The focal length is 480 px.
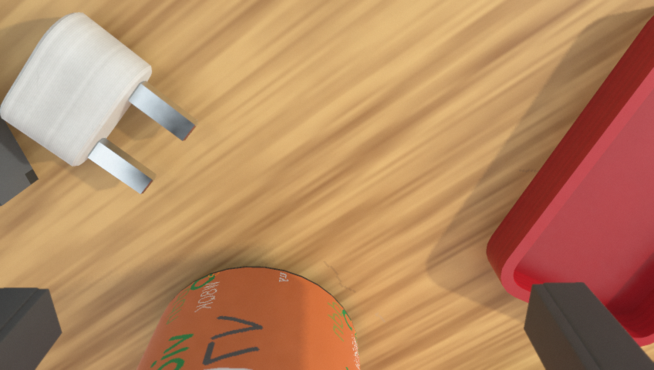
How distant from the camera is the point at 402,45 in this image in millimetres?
139

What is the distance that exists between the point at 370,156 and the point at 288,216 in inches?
1.34

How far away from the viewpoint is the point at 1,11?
135 millimetres

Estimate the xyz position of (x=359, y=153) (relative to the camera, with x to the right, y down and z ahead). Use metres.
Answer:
(0.010, -0.010, 0.152)

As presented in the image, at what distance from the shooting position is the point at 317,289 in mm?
164

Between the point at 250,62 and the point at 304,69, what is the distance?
1.6cm

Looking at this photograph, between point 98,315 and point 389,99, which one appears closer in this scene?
point 389,99

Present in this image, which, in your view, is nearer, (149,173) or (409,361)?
(149,173)

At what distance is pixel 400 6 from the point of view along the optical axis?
13.5cm

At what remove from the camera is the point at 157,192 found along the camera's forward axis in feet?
0.516

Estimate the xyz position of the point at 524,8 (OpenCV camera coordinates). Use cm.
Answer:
(5.5, -4.9, 13.5)

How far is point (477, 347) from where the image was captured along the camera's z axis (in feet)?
0.604

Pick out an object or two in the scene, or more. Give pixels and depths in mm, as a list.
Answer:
- plug [88, 98]: 124 mm

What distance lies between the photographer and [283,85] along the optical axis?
14.4cm

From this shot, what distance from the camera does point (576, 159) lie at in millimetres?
140

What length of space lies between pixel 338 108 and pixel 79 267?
107 millimetres

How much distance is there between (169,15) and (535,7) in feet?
0.336
